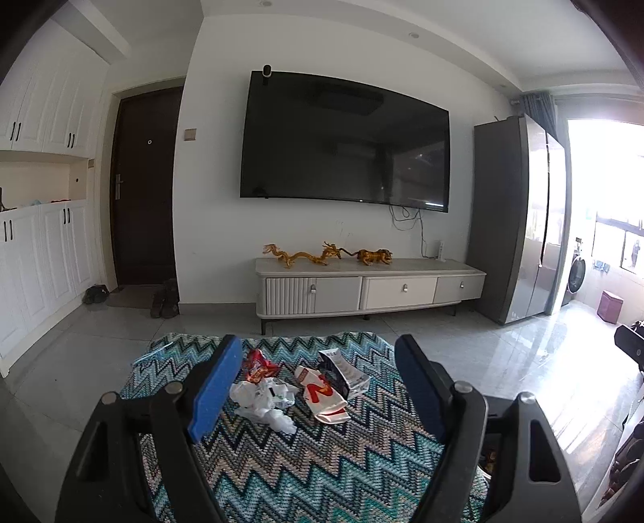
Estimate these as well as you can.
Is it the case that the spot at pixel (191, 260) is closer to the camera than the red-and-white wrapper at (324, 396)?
No.
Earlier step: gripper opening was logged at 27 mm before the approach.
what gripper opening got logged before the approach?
The gripper opening was logged at 27 mm.
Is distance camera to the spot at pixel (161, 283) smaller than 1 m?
No.
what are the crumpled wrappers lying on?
a zigzag-patterned rug
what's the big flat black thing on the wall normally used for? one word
Watching
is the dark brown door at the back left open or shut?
The dark brown door is shut.
